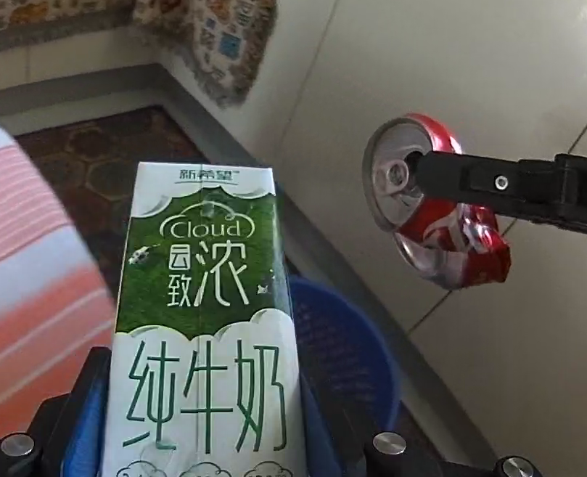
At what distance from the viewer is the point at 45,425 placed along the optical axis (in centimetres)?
7.3

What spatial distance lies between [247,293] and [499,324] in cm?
57.2

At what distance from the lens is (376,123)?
2.064 feet

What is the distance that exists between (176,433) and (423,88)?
22.06 inches

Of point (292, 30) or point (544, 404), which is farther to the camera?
point (292, 30)

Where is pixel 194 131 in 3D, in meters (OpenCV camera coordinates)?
(-0.219, -0.246, 0.974)

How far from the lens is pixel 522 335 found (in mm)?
553

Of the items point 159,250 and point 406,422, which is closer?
point 159,250

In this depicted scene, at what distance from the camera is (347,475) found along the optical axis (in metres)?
0.073

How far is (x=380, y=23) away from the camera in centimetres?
56.0

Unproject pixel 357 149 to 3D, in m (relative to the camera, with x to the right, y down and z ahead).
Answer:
(0.101, -0.135, 0.671)

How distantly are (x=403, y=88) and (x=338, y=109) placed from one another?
12.5 centimetres

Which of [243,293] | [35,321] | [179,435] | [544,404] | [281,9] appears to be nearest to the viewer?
[179,435]

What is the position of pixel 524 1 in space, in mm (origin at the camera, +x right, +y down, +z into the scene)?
(281, -263, 412)

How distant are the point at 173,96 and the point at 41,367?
94.2cm

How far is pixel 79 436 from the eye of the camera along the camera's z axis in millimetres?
73

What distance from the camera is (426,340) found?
2.245ft

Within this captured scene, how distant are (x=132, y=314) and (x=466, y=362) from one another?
63.9 centimetres

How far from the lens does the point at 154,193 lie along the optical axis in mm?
123

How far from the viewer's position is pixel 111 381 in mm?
94

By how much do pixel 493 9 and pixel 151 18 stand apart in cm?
62.9

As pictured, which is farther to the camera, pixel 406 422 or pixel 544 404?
pixel 406 422

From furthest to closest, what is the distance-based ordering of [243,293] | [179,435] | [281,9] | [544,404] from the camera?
1. [281,9]
2. [544,404]
3. [243,293]
4. [179,435]
